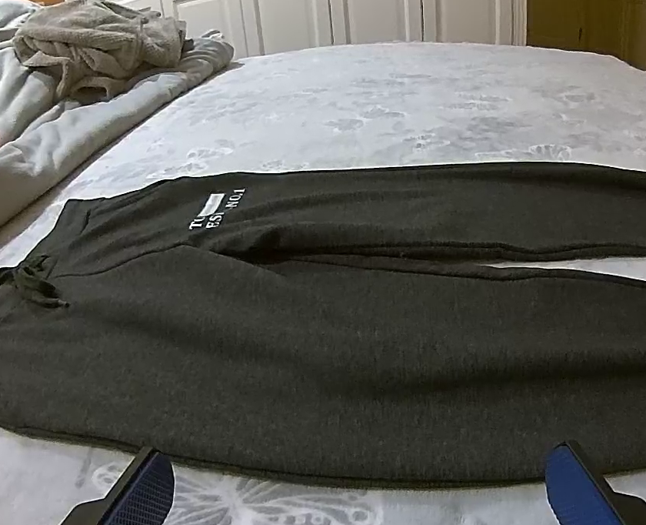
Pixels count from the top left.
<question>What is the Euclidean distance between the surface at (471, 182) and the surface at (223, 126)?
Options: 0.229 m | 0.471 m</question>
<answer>0.471 m</answer>
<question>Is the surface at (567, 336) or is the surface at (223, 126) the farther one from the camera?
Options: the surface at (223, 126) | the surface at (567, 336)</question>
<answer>the surface at (223, 126)</answer>
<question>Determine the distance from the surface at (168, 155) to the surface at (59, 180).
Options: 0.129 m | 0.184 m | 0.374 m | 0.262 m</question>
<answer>0.184 m</answer>
